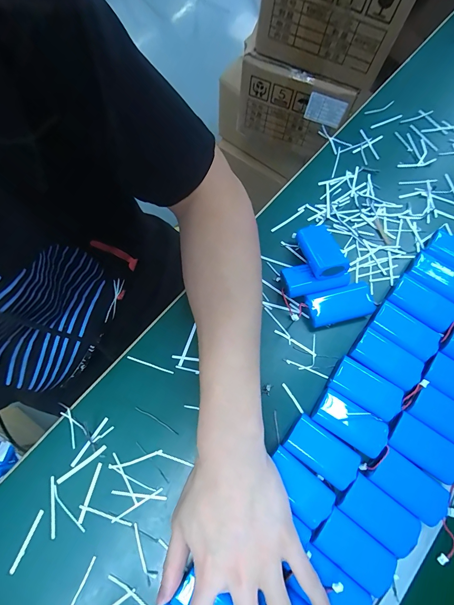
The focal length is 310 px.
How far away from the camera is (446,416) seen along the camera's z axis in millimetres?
280

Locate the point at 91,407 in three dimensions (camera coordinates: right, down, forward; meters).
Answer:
(-0.132, 0.105, 0.307)

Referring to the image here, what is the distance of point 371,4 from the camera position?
452 mm

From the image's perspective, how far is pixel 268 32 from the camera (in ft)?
1.736

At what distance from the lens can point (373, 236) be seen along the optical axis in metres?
0.365

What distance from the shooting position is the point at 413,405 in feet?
0.937

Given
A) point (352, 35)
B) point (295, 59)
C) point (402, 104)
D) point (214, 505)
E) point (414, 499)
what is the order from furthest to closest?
point (295, 59), point (352, 35), point (402, 104), point (414, 499), point (214, 505)

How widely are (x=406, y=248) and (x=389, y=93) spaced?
0.747ft

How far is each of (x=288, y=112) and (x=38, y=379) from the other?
0.627 meters

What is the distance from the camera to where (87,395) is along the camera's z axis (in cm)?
31.0

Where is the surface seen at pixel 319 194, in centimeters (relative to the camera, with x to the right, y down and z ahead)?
(11.6, -13.2, 39.0)

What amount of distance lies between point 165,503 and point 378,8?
2.227 ft

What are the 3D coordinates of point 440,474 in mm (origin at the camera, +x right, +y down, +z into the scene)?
(198, 161, 266)

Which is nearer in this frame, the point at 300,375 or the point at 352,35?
the point at 300,375

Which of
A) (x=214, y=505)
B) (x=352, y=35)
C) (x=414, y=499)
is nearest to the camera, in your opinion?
(x=214, y=505)

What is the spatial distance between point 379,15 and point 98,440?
66.1 centimetres

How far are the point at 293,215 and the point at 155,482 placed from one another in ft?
1.062

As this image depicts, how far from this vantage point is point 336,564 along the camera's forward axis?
24.5cm

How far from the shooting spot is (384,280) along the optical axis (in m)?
0.348

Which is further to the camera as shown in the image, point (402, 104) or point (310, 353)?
point (402, 104)

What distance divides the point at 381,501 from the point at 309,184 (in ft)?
1.170

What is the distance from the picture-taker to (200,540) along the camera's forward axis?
0.227 meters

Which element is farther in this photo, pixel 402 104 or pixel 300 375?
pixel 402 104
